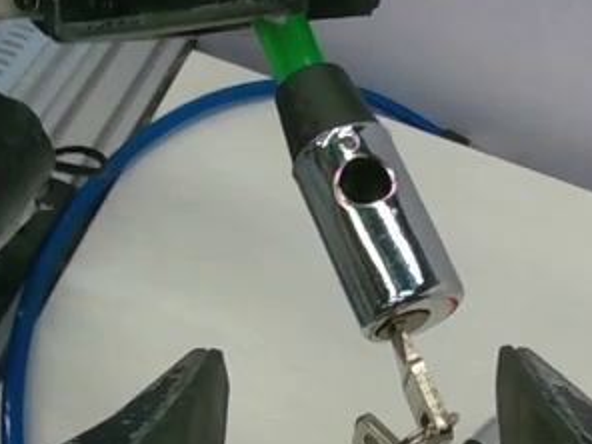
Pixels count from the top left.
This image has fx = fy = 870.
(1) Need the closer of the spot at x=341, y=123 and the spot at x=439, y=335 to the camera. Reply in plain English.
Solution: Of the spot at x=341, y=123 and the spot at x=439, y=335, the lower depth value goes to the spot at x=341, y=123.
(2) Find the depth of the spot at x=337, y=15. Use centimeters. Reply in plain English.
Solution: The distance between the lens and the spot at x=337, y=15 is 19.2 centimeters.
(3) Along the viewing direction, how far away is the spot at x=573, y=147? Use centimeters. Reply in plain English.
Solution: From the lens, the spot at x=573, y=147 is about 72.6 centimeters away.
(4) Depth difference? the spot at x=105, y=151 vs. the spot at x=391, y=213. Use centimeters. Reply in plain English.
Solution: Subtracting the depth of the spot at x=391, y=213 from that of the spot at x=105, y=151 gives 46.7 centimeters.
(5) Is the spot at x=391, y=325 less than 30 centimeters out from the lens?
Solution: Yes.
(6) I want to know how far the spot at x=391, y=213 is from the spot at x=439, y=335. Use centimeters. Reply in plain English.
Solution: A string stretched from the spot at x=391, y=213 to the spot at x=439, y=335 would measure 43.5 centimeters.
(7) Give me the direct distance from the spot at x=105, y=151 to the spot at x=337, y=15. Use centimeters. Reply in plain English.
Solution: The estimated distance from the spot at x=337, y=15 to the spot at x=105, y=151 is 45.7 centimeters.
